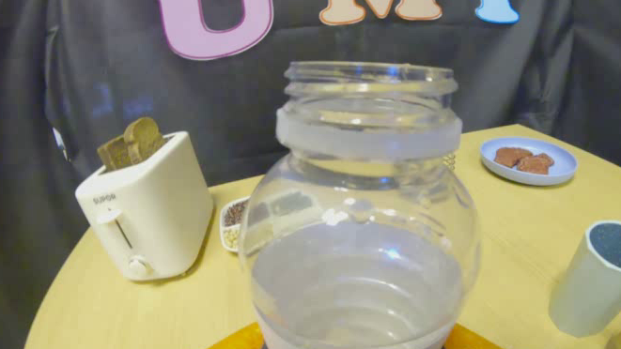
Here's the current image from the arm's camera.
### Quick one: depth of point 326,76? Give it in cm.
6.6

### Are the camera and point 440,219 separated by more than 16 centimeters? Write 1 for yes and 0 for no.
0

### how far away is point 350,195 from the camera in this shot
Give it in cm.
6.8

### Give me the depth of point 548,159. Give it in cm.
47.9

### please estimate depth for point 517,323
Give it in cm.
21.0

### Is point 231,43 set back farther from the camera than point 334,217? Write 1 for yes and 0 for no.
1

